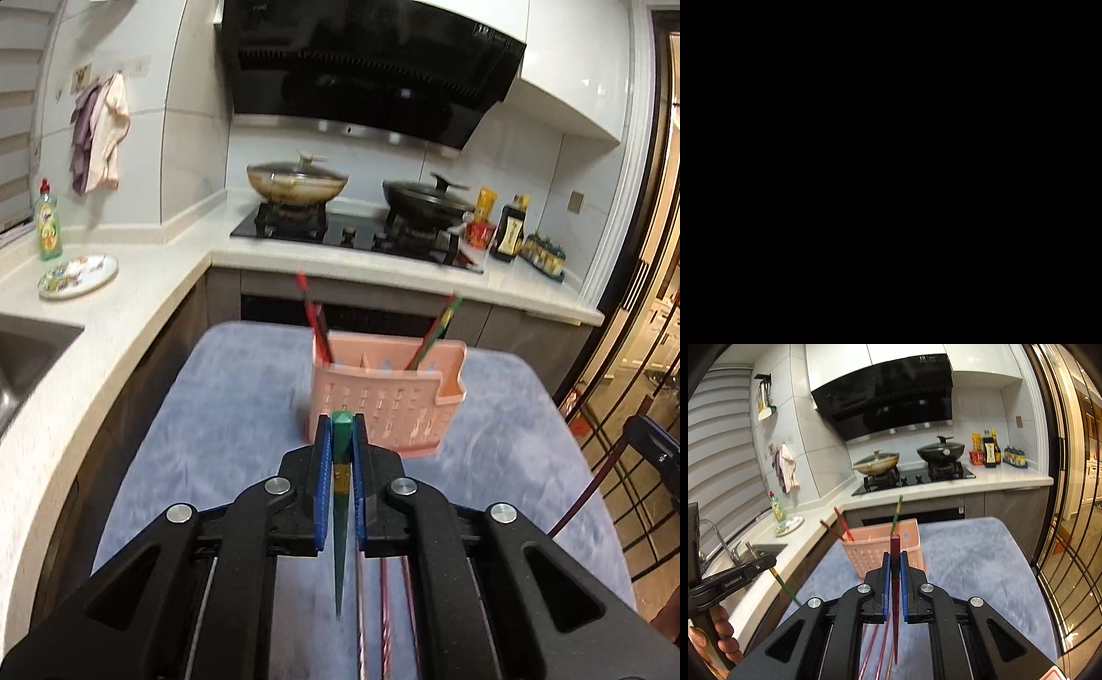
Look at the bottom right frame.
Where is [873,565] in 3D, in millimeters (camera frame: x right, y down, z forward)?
(-55, 115, 378)

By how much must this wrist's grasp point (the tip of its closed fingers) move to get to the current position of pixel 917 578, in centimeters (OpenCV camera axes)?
(1.1, -0.2, -4.4)

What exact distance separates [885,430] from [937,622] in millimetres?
1297

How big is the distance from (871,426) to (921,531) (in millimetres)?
955

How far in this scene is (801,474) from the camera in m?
0.84

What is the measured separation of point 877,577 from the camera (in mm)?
87

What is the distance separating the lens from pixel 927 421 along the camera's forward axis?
3.421ft

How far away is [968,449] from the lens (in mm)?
1156

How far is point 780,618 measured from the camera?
0.36 m

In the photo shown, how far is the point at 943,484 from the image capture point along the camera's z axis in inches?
31.70

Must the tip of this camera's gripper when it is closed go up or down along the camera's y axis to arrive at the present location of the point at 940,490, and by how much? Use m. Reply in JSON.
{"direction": "up", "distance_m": 0.170}

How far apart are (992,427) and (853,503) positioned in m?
1.26

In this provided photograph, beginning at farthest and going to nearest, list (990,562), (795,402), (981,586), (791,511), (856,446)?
(856,446), (791,511), (795,402), (990,562), (981,586)

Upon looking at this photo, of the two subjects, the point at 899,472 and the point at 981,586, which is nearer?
the point at 981,586

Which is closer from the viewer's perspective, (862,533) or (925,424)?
(862,533)

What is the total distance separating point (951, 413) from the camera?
948 millimetres

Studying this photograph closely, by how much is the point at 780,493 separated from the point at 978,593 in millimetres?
1242

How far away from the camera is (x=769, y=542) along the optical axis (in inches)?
25.65

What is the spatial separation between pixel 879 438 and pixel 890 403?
0.35 metres

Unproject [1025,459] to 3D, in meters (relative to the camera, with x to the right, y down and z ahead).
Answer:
(0.936, -0.419, 0.822)

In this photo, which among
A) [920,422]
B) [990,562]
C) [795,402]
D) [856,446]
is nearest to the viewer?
[990,562]

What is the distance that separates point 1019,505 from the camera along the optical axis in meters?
0.73

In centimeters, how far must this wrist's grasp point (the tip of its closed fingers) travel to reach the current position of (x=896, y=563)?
1.4

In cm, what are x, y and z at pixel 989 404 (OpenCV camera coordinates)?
(78.0, -94.7, 91.7)

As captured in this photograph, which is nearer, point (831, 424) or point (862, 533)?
point (862, 533)

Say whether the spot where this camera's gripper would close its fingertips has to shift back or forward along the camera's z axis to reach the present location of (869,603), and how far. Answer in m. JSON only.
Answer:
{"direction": "back", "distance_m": 0.061}

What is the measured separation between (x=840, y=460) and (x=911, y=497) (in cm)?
72.9
